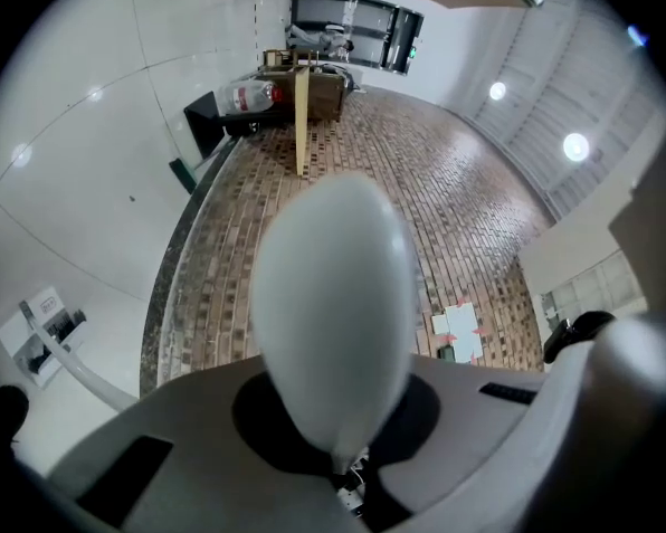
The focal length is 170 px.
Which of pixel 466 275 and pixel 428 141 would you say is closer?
pixel 466 275

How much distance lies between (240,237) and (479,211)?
70.61 inches

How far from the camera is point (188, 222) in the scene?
0.75m

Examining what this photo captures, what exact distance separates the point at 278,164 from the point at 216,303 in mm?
974

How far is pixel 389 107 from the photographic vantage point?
6.942ft

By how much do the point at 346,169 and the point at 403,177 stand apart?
0.46 meters

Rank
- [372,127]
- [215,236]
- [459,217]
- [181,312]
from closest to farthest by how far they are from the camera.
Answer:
[181,312] < [215,236] < [459,217] < [372,127]

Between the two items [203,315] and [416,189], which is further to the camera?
[416,189]

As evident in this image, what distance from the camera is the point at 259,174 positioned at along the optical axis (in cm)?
97.4

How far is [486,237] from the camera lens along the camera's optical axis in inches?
39.93

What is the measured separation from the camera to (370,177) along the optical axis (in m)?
1.09

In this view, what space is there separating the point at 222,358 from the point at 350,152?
157.1 cm

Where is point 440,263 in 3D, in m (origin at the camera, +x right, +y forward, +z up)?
(0.605, 0.857, 0.014)

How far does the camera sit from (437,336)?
0.68 metres

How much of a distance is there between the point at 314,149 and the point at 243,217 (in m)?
0.84

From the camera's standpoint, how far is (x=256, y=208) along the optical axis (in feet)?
2.80

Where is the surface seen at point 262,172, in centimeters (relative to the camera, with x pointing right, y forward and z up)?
(-47.7, 98.4, 62.8)

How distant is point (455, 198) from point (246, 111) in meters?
1.82

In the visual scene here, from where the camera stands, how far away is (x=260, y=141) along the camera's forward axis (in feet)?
3.79

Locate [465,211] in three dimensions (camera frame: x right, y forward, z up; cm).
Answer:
(105.3, 109.9, 42.2)

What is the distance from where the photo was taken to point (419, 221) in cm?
96.8

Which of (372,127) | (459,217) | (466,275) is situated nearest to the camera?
(466,275)

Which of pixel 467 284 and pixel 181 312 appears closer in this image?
pixel 181 312
